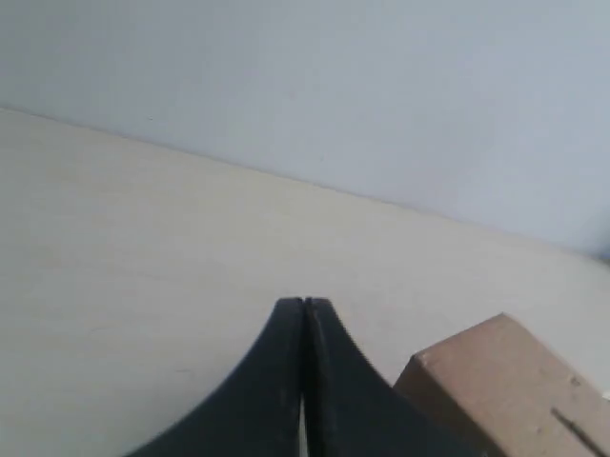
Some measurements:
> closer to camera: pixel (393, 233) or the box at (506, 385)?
The box at (506, 385)
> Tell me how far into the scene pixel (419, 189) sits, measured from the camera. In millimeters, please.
777 mm
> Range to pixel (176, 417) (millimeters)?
318 mm
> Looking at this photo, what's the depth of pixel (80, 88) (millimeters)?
602 mm
